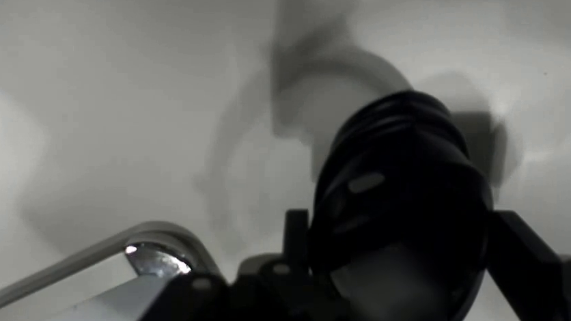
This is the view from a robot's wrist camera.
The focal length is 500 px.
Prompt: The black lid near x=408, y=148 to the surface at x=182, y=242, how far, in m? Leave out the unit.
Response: 0.102

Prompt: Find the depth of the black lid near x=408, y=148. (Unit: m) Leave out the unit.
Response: 0.148

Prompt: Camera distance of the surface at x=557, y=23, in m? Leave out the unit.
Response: 0.175

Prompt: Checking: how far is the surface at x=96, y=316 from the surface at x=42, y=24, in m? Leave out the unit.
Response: 0.117

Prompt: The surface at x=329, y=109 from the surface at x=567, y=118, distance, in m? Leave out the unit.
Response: 0.089

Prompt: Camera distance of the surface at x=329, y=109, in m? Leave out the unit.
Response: 0.188

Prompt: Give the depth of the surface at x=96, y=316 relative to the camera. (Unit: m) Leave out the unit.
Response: 0.211

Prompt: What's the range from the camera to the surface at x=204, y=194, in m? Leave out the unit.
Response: 0.199

